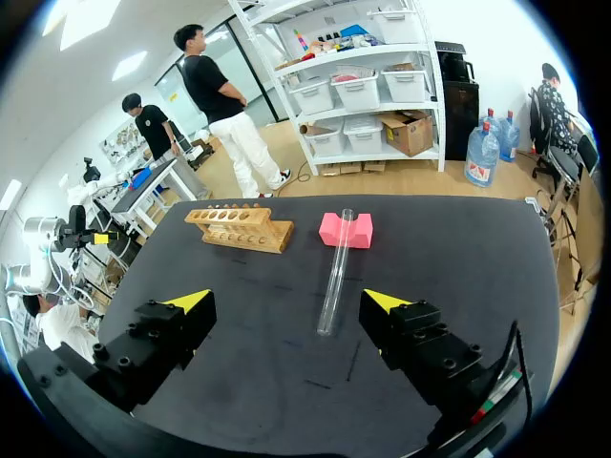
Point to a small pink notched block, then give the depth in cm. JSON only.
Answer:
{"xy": [361, 232], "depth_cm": 28.7}

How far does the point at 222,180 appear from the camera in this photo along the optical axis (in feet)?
8.638

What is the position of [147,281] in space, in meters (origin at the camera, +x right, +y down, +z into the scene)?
(-0.437, 0.180, 0.471)

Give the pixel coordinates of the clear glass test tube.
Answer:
[333,272]

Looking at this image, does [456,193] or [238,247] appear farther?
[456,193]

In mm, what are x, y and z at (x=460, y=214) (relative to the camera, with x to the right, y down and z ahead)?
(299, -14, 268)

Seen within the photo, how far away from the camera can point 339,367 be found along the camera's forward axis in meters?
0.204

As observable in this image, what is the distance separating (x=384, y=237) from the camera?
0.310 meters

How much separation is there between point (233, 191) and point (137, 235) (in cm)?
203.9

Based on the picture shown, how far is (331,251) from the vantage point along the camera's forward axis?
334 millimetres

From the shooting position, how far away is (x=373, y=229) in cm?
32.7

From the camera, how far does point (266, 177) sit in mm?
1811

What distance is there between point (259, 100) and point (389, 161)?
3.174 meters

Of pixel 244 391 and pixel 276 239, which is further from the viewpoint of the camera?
pixel 276 239

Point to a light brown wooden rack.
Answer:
[238, 227]

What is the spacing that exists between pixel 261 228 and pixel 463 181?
1.602 m

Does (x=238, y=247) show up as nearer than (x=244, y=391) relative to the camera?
No

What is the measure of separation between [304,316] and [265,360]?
0.296 ft

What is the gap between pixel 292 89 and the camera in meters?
1.279

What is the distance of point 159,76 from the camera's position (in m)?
3.167
